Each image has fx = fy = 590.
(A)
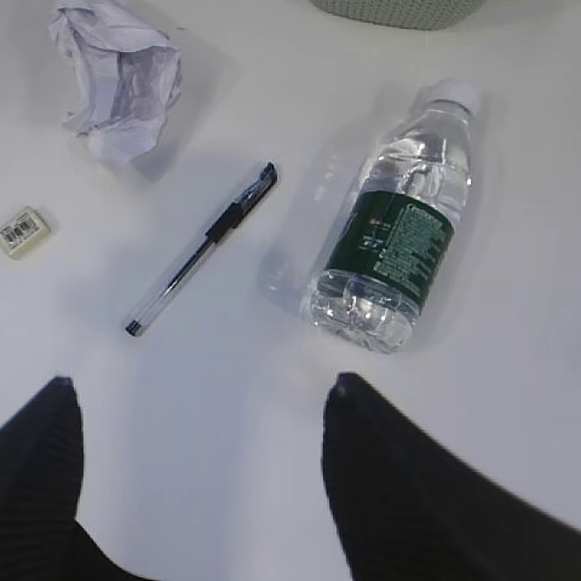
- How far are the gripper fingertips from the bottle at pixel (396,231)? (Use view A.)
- ~244 millimetres
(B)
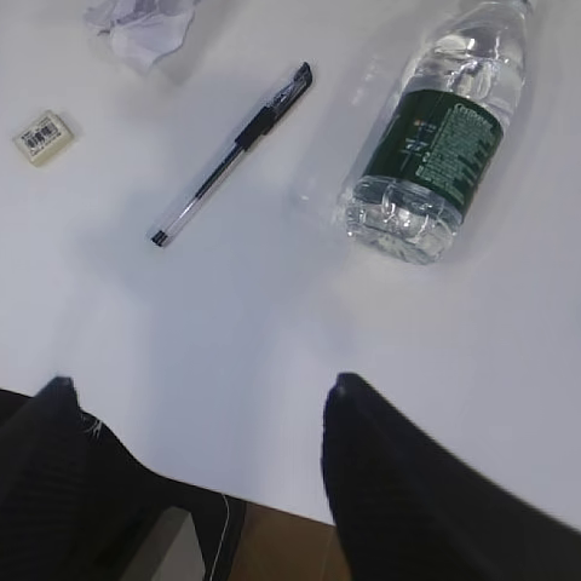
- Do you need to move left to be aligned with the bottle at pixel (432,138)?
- No
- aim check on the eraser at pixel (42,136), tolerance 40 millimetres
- No
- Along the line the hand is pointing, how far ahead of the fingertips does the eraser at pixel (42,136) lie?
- ~293 millimetres
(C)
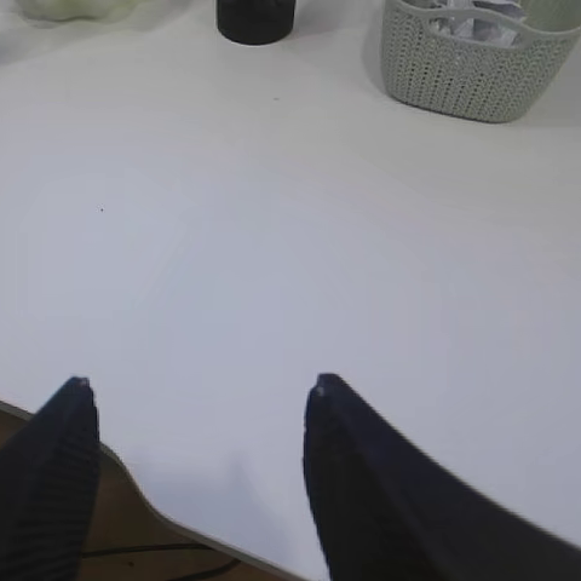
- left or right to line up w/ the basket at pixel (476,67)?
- Right
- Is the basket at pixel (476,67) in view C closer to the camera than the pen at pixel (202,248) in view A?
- No
